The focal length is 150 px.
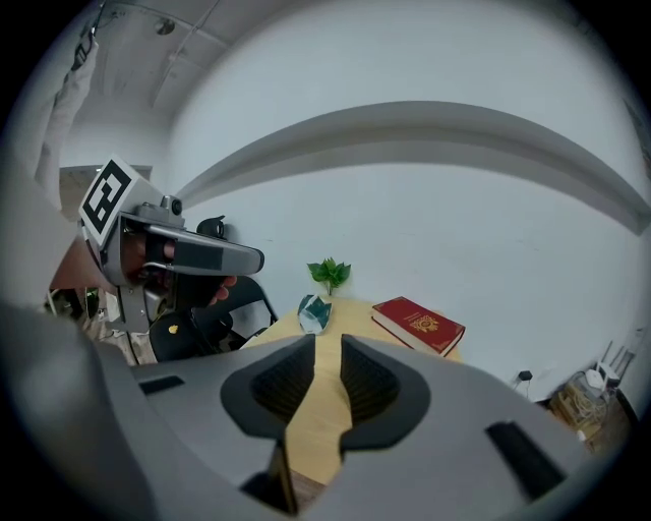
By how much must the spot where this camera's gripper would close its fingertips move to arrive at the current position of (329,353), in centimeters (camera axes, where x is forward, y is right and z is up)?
(28.7, 0.8, -21.0)

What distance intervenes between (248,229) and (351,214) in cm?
68.1

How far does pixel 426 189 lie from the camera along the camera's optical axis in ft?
1.636

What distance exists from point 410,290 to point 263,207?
88.1 cm

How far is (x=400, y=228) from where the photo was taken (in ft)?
1.877

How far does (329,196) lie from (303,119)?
1.117ft

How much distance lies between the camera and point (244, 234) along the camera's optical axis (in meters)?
0.955

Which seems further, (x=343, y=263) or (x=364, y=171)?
(x=343, y=263)

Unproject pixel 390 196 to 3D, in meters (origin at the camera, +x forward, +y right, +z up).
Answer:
(0.562, 0.244, 0.251)

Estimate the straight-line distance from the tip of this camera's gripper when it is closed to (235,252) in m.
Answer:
0.097

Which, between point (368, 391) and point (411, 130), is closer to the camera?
point (368, 391)

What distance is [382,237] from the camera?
0.607 m

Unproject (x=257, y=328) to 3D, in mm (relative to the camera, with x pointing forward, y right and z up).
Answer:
(1077, -549, -531)

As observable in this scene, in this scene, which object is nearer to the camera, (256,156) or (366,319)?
(366,319)

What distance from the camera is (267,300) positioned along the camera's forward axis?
3.137ft

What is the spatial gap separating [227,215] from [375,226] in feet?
3.450

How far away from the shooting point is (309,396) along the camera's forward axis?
26.8cm

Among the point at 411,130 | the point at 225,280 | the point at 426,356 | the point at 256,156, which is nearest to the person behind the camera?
the point at 426,356

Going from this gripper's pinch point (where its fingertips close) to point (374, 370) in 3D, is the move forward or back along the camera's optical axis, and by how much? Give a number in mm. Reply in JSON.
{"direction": "back", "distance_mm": 35}

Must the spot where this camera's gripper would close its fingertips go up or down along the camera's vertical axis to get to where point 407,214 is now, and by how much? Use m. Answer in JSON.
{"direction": "up", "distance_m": 0.232}

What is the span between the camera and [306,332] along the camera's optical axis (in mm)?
458

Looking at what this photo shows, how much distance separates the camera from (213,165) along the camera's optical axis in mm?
764

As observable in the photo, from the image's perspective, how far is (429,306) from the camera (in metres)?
0.573

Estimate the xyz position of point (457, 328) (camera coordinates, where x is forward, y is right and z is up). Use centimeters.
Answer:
(37.9, 40.7, -21.6)

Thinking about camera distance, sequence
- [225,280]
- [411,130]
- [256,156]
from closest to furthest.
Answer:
[225,280] → [411,130] → [256,156]

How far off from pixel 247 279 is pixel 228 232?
17.16 inches

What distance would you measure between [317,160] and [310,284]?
2.034ft
